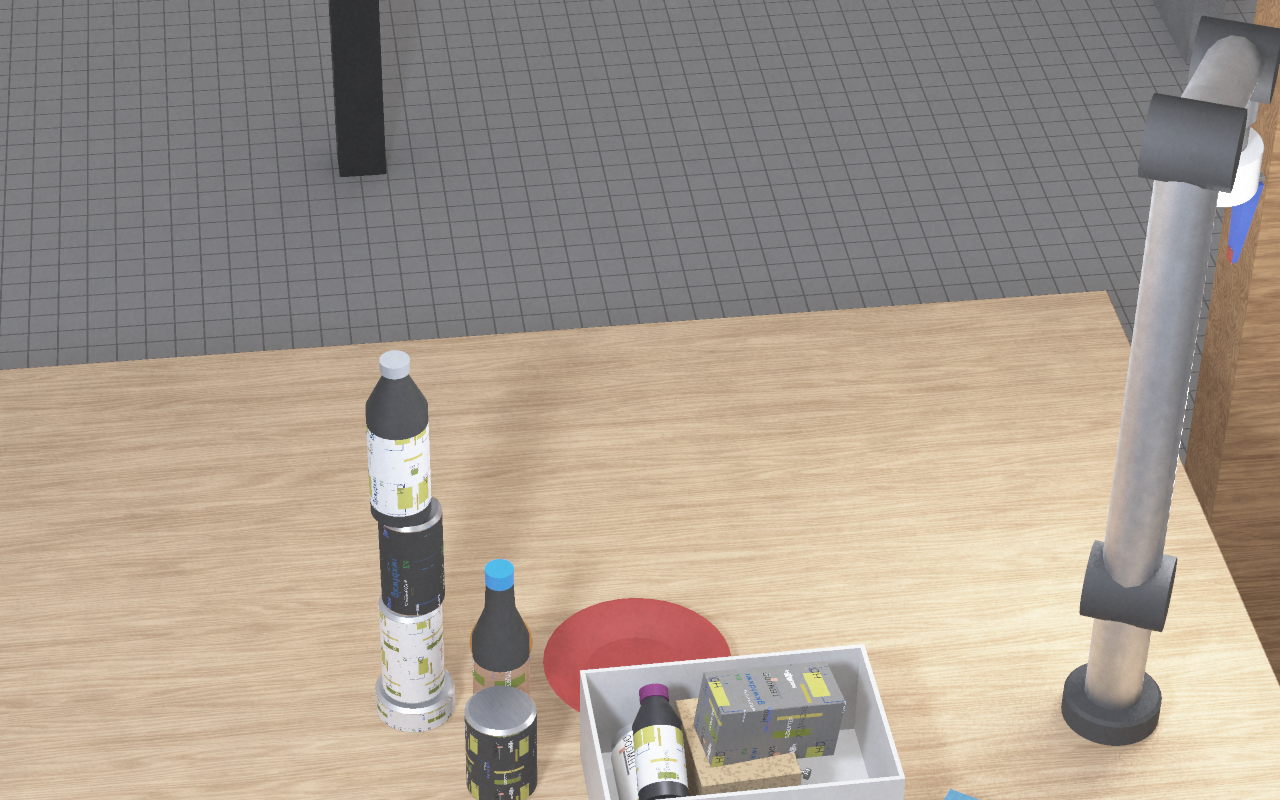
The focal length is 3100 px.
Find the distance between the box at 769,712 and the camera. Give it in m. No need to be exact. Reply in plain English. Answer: It's roughly 3.1 m from the lens.
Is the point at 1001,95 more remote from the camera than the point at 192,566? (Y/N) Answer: Y
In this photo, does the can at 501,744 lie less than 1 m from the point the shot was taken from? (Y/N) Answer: N
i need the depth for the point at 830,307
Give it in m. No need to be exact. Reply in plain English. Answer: 5.2 m or so.
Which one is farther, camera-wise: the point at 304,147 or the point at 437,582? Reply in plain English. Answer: That would be the point at 304,147.
